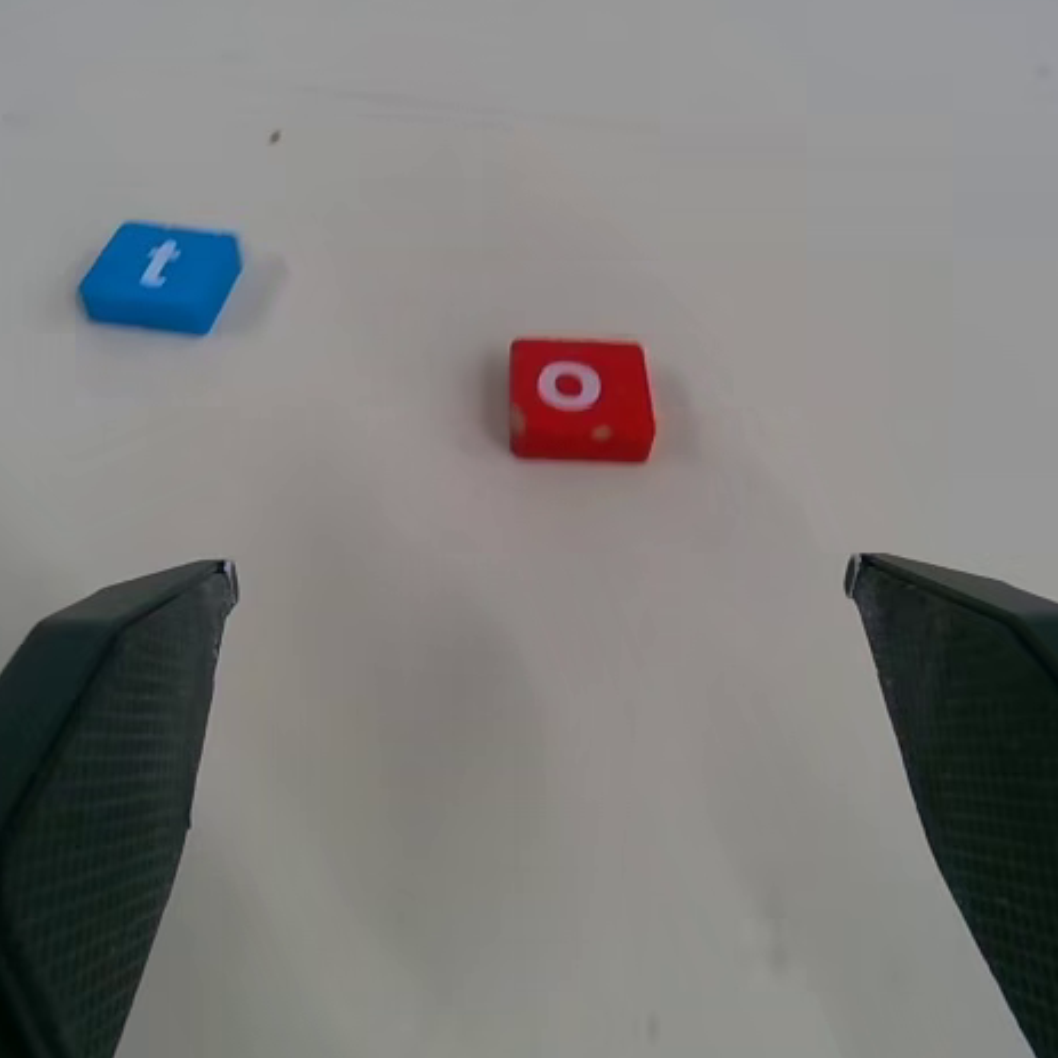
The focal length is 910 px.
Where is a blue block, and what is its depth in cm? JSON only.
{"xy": [161, 277], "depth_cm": 23.1}
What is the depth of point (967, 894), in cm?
7.9
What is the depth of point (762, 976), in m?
0.139
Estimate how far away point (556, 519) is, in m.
0.200
